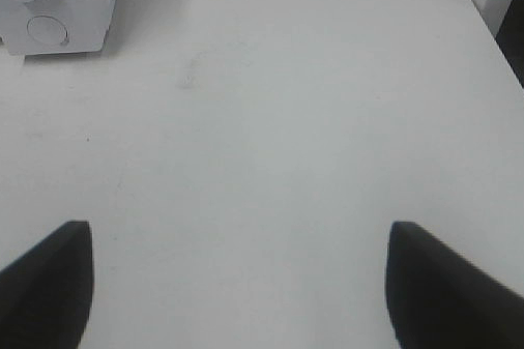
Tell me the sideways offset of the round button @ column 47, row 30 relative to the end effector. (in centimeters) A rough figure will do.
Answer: Best guess: 18 cm to the left.
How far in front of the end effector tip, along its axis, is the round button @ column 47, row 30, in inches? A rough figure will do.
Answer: That'd be 16 in.
